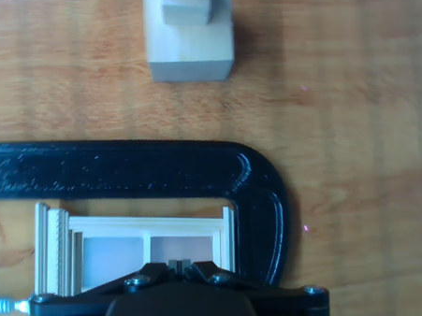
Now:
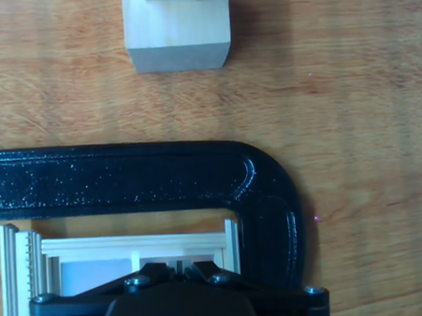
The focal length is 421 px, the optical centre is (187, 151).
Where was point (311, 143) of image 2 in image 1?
[298, 146]
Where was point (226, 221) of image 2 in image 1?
[224, 208]
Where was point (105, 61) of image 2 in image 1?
[126, 70]
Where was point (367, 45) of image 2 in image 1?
[348, 66]
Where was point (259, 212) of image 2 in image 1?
[252, 202]
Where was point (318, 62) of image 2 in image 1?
[306, 78]
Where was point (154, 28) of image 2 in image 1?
[171, 46]
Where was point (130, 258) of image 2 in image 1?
[142, 237]
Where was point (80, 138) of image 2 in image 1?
[103, 135]
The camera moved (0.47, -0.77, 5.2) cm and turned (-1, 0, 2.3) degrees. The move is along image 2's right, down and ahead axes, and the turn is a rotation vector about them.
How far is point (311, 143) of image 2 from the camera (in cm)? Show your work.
Same point in image 1: (298, 146)
Lens distortion: small
Corrected for the turn = (298, 146) rotated by (1, 0, -2.3) degrees = (298, 134)
Shift in x = 298 - 311 = -13 px
Pixels from centre = 298 - 187 = 111 px
Depth = (focal length * move right - pixels from centre * move ahead) / shift = (421 * 0.47 - 111 * 5.2) / (-13) = (197.87 - 577.2) / (-13) = -379.33 / (-13) = 29.2 cm
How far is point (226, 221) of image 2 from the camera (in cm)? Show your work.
Same point in image 1: (224, 208)
Lens distortion: small
Corrected for the turn = (224, 208) rotated by (1, 0, -2.3) degrees = (226, 199)
Shift in y = 199 - 221 = -22 px
Pixels from centre = 199 - 151 = 48 px
Depth = (focal length * move down - pixels from centre * move ahead) / shift = (421 * (-0.77) - 48 * 5.2) / (-22) = (-324.17 - 249.6) / (-22) = -573.77 / (-22) = 26.1 cm
